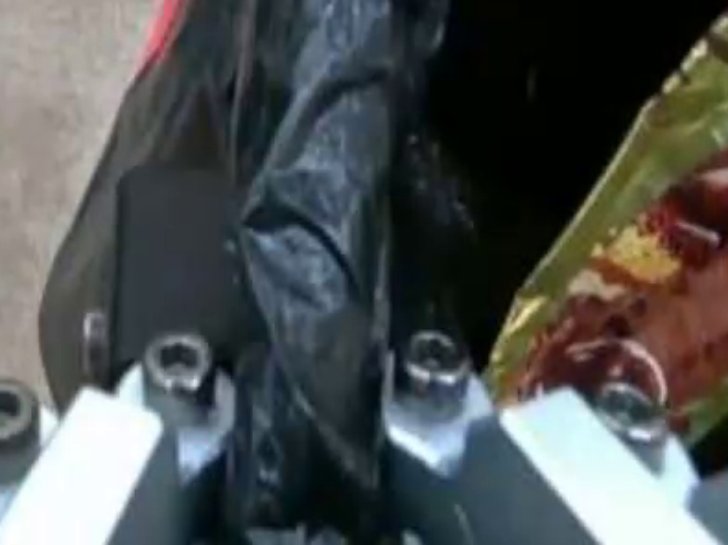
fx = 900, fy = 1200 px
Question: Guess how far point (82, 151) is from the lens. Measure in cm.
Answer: 52.6 cm.

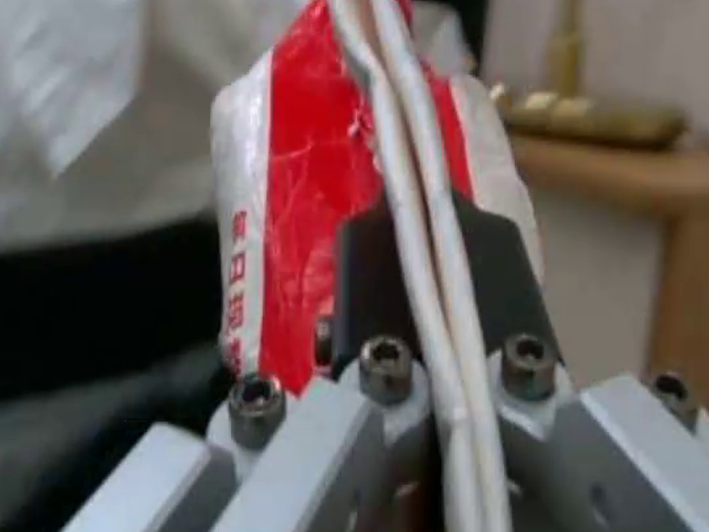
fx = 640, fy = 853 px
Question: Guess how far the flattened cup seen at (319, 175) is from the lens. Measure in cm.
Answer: 15.9 cm.

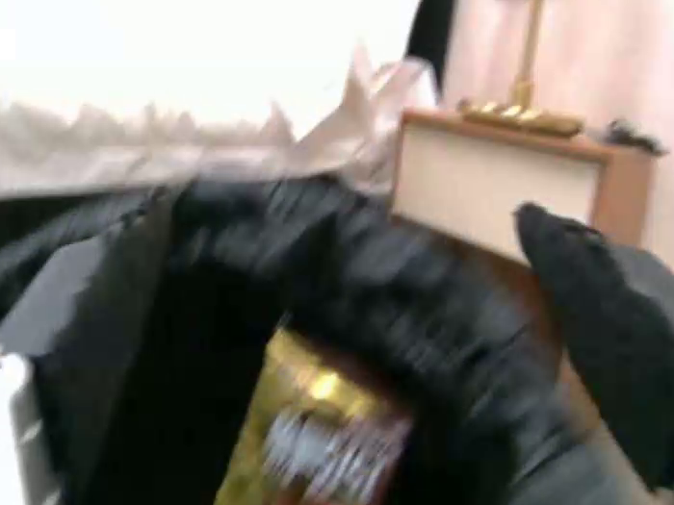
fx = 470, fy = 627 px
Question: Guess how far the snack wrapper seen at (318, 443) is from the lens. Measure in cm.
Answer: 22.5 cm.

